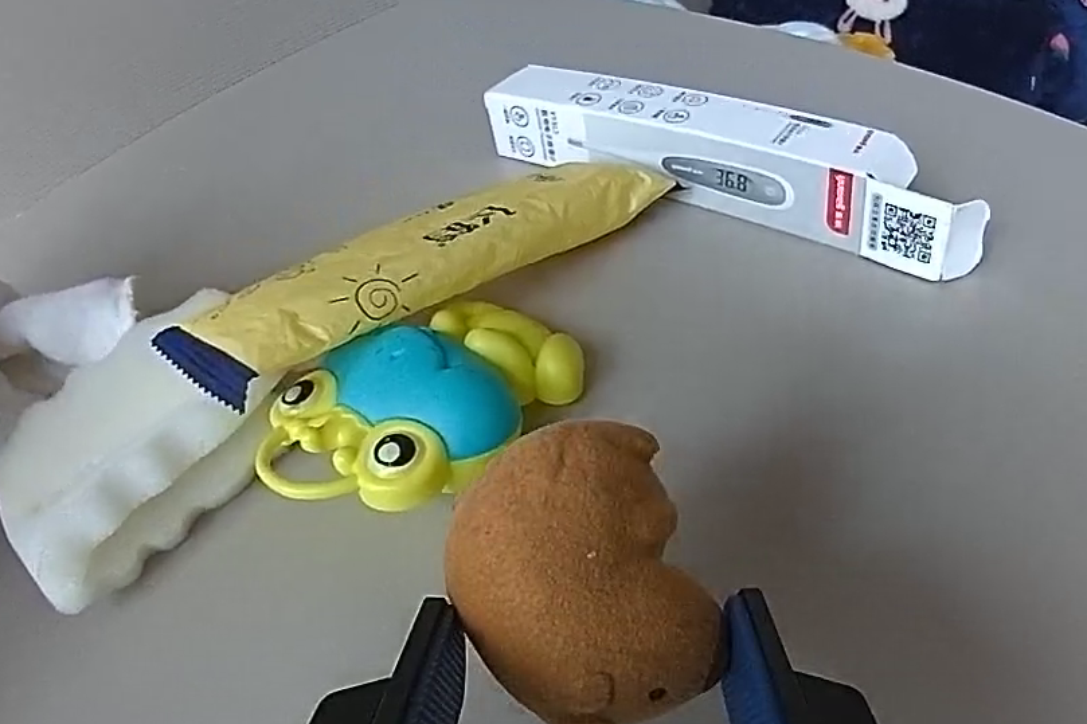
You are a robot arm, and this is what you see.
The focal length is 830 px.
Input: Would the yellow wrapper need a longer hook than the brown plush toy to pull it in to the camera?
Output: Yes
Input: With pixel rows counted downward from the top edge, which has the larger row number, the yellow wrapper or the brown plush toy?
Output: The brown plush toy
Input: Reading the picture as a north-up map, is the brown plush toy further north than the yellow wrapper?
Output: No
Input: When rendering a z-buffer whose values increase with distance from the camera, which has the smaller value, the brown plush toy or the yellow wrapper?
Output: The brown plush toy
